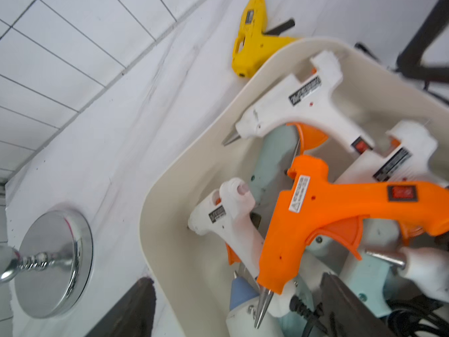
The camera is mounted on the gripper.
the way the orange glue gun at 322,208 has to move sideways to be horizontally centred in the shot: left.
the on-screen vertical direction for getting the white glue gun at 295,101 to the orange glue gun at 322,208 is down
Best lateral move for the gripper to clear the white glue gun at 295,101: left.
